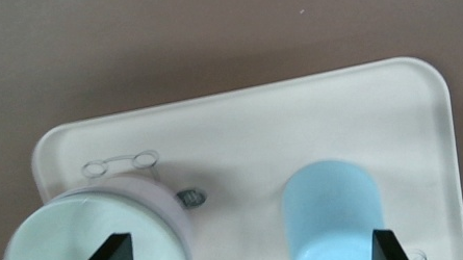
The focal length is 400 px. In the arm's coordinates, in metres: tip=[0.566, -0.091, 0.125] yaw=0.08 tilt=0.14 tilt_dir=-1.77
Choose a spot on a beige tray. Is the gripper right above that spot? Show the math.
Beige tray: at (255, 135)
Where the gripper would land: (272, 130)
Offset right in the picture ≈ -0.013 m
Offset up in the picture ≈ -0.004 m
Picture right, in the arm's axes = (cos(yaw), sin(yaw)) = (cos(0.08), sin(0.08)) = (0.997, 0.080)
Picture up, in the arm's axes = (-sin(yaw), cos(yaw)) = (-0.080, 0.997)
Move = offset right × picture right + offset up × picture up = -0.013 × (0.997, 0.080) + (-0.004) × (-0.080, 0.997) = (-0.013, -0.005) m
Goal = tip + move = (0.566, -0.091) + (-0.013, -0.005) = (0.553, -0.096) m
Distance to move = √((-0.013)² + (-0.005)²) = 0.014 m
Lined up (within 0.02 m)? 0.014 < 0.02, so yes
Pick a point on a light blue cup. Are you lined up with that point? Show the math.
Light blue cup: at (334, 239)
Where the gripper would land: (272, 130)
Offset right in the picture ≈ 0.036 m
Offset up in the picture ≈ -0.033 m
Picture right, in the arm's axes = (cos(yaw), sin(yaw)) = (cos(0.08), sin(0.08)) = (0.997, 0.080)
Picture up, in the arm's axes = (-sin(yaw), cos(yaw)) = (-0.080, 0.997)
Move = offset right × picture right + offset up × picture up = 0.036 × (0.997, 0.080) + (-0.033) × (-0.080, 0.997) = (0.039, -0.030) m
Goal = tip + move = (0.566, -0.091) + (0.039, -0.030) = (0.605, -0.121) m
Distance to move = √(0.039² + (-0.030)²) = 0.049 m
Lined up (within 0.02 m)? 0.049 ≥ 0.02, so no
